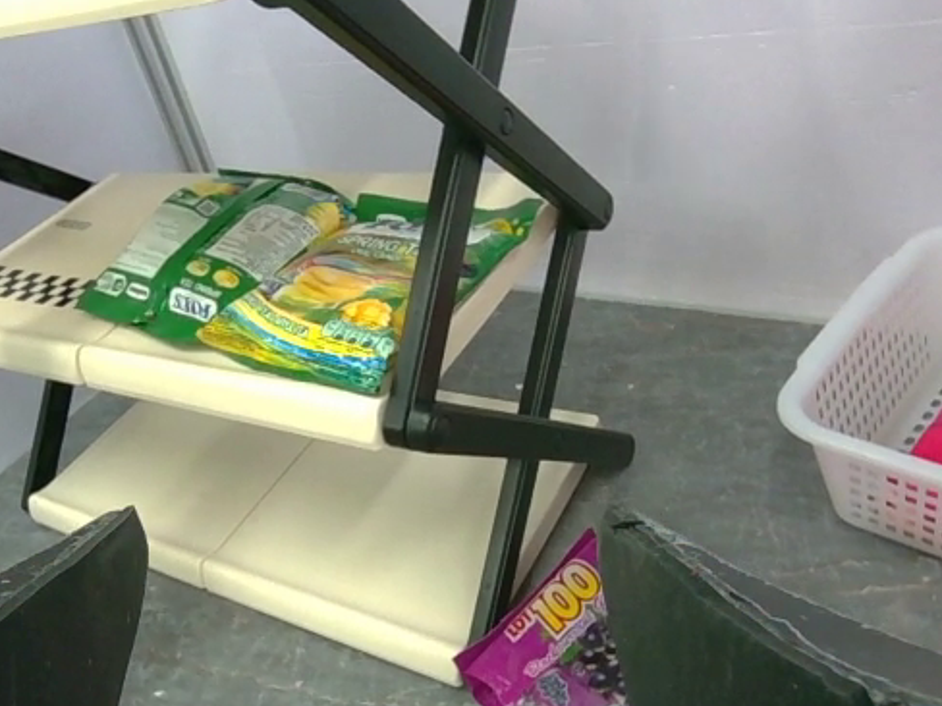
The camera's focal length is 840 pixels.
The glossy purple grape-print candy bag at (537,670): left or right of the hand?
right
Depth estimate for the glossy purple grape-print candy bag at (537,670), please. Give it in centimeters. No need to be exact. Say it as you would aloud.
forty-seven centimetres
